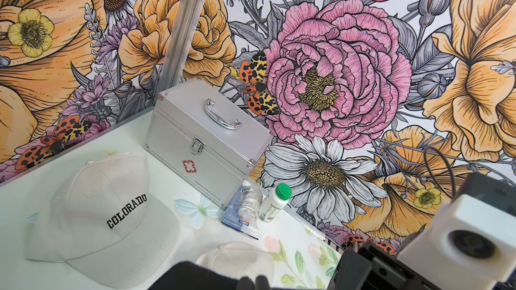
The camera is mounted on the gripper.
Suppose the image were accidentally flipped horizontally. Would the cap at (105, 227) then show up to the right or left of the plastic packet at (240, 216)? right
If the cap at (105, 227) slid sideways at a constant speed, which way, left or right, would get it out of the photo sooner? left
